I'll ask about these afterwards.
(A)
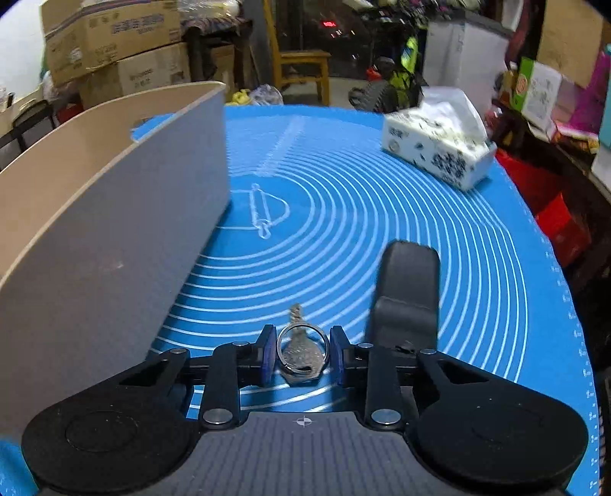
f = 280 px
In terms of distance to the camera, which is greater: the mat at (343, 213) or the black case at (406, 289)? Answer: The mat
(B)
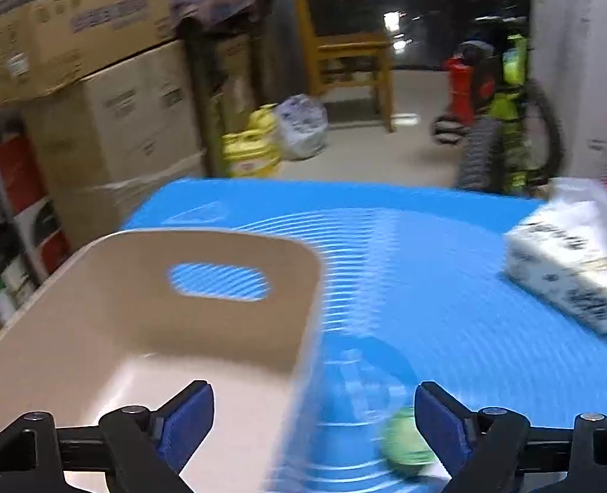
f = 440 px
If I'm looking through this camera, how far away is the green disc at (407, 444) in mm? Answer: 269 mm
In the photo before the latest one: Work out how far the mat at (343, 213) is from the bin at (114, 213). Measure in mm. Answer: 201 mm
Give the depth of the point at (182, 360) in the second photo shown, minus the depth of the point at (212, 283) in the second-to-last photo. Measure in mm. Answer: 166 mm
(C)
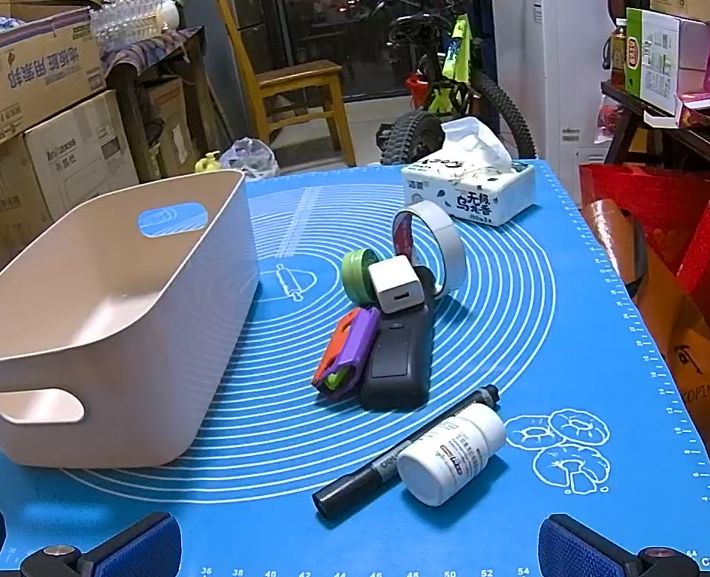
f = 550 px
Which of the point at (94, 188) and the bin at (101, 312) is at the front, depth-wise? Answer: The bin at (101, 312)
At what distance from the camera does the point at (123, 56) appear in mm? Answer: 1323 mm
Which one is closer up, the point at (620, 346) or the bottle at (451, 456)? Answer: The bottle at (451, 456)
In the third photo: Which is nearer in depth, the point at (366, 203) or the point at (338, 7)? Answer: The point at (366, 203)
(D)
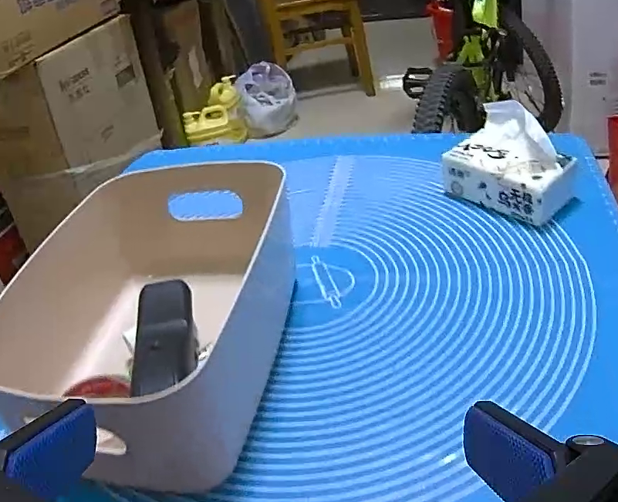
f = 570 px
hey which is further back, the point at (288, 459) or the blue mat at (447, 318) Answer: The blue mat at (447, 318)
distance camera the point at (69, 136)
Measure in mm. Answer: 1161 mm
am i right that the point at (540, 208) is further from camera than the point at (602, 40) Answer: Nope
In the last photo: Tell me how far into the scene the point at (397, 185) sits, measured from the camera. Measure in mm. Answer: 708 mm
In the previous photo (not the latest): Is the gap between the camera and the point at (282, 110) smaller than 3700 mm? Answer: Yep
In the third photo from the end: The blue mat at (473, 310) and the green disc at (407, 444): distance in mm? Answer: 169 mm
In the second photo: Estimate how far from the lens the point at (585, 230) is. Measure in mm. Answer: 376 mm
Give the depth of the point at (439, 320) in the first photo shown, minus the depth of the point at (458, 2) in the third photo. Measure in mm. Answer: -1252 mm
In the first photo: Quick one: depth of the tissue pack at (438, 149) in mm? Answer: 289 mm
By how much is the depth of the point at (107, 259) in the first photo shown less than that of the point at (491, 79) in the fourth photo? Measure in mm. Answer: 995 mm
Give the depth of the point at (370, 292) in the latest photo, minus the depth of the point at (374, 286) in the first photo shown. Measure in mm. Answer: 341 mm
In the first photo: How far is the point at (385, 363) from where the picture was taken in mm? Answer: 84 mm
